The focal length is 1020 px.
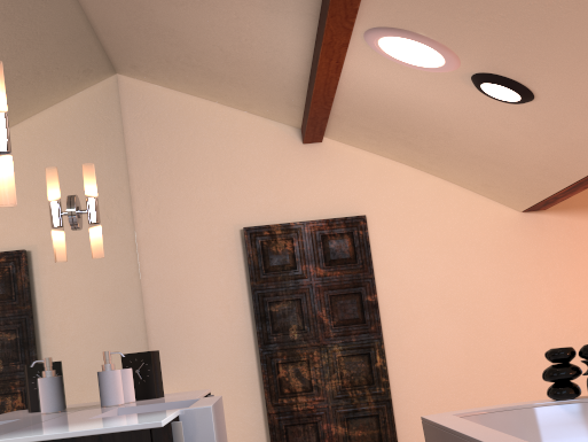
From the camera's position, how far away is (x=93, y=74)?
450cm

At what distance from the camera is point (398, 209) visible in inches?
212

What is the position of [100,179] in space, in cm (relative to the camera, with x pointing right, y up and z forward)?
(-80, 17, 427)

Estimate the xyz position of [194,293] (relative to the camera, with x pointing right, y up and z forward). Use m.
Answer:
(-0.52, -0.38, 5.28)

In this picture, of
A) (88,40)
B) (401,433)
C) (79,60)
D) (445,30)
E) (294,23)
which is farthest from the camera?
(401,433)

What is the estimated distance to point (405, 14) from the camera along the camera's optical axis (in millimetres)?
3349

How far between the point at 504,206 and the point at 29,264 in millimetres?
3257

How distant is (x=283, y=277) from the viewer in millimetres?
5242

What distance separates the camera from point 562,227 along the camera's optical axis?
5386 millimetres

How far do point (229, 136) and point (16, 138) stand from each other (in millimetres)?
2694

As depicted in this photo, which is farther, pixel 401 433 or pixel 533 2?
pixel 401 433

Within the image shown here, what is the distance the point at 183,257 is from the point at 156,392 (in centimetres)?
192

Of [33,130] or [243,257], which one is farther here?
[243,257]

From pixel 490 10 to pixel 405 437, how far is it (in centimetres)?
276

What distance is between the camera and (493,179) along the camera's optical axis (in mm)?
4990

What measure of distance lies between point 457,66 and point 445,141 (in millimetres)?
1074

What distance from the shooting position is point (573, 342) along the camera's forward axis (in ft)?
17.4

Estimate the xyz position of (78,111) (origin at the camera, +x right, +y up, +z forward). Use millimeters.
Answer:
(-820, 414, 3925)

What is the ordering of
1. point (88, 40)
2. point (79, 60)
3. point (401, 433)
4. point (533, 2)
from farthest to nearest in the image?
point (401, 433)
point (88, 40)
point (79, 60)
point (533, 2)

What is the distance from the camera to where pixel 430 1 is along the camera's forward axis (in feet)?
10.4

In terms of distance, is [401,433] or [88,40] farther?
[401,433]

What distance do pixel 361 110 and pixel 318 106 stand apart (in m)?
0.21

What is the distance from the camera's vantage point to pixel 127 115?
5422 millimetres
